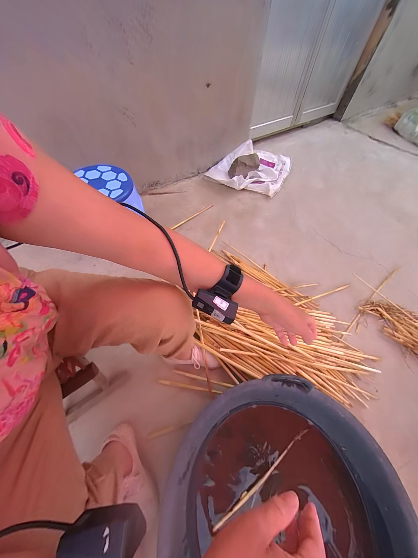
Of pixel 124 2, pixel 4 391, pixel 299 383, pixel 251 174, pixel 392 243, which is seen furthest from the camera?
pixel 251 174

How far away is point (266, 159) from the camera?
1333 millimetres

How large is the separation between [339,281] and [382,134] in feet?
5.431

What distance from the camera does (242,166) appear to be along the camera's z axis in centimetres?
121.2

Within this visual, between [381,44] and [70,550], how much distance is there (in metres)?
2.649

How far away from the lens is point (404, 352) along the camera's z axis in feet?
2.371

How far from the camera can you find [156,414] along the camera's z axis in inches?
24.81

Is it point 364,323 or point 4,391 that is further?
point 364,323

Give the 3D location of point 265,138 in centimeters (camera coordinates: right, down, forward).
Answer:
(42.8, -106.1, 146.8)

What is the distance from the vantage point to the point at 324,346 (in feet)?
2.310

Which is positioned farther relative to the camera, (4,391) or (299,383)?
(299,383)

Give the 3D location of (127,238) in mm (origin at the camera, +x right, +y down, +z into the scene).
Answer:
(-103, -51, 245)

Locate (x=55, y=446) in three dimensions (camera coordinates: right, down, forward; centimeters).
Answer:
(-25.3, 27.6, 32.1)

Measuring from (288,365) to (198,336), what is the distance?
319 millimetres

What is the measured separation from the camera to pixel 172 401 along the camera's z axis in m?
0.652

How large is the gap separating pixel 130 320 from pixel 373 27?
95.64 inches

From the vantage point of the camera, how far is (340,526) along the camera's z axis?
1.512 ft

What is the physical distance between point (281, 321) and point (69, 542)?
341 mm

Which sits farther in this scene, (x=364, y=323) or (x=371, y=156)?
(x=371, y=156)

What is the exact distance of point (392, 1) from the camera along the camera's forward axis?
1196 mm

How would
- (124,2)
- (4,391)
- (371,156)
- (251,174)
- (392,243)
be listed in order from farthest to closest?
(371,156), (251,174), (392,243), (124,2), (4,391)

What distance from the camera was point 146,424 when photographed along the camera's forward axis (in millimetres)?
612

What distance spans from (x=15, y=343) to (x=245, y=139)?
1579 millimetres
